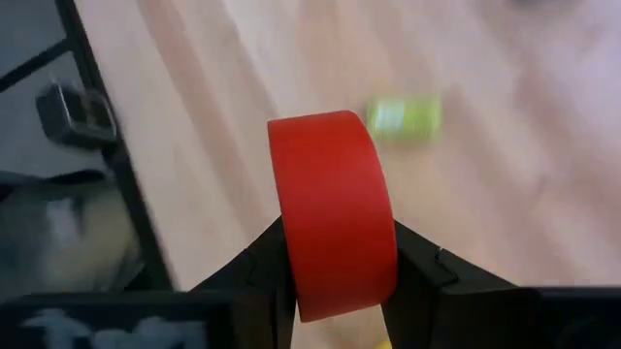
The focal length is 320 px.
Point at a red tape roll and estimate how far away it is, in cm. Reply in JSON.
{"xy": [331, 184], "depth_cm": 7.3}
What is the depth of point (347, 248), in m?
0.072
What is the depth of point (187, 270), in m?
0.263
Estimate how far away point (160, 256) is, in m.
0.269
